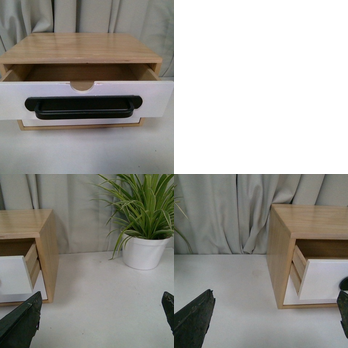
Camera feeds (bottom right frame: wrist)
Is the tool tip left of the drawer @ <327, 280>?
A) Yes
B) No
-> A
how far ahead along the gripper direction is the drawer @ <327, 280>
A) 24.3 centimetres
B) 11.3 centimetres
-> B
